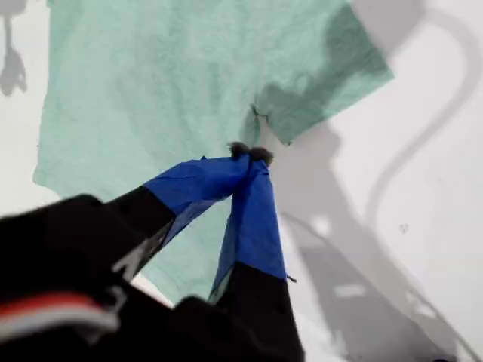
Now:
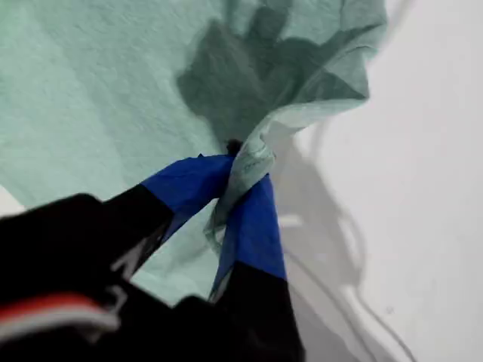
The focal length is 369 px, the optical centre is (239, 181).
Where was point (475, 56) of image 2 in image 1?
out of view
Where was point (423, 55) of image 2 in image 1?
out of view
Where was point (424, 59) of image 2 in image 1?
out of view
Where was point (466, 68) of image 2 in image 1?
out of view
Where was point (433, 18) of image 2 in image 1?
out of view
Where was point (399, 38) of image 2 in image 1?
out of view
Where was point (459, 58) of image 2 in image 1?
out of view
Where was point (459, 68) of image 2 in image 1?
out of view
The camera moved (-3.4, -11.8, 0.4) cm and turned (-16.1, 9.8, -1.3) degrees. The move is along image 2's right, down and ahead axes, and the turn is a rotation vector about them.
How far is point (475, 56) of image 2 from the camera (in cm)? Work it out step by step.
Same point in image 1: out of view, so can't triangulate
Depth by eye: about 19.0 cm
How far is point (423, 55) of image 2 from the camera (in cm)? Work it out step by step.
Same point in image 1: out of view, so can't triangulate
Depth by eye: about 19.8 cm
